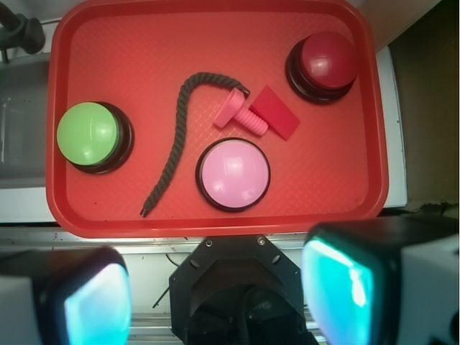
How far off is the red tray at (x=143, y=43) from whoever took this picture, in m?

0.295 metres

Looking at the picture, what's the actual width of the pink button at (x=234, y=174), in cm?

7.9 centimetres

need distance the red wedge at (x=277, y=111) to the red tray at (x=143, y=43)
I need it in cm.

19.1 centimetres

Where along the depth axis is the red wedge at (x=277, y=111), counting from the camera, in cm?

27.8 centimetres

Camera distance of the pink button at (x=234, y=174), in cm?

25.2 centimetres

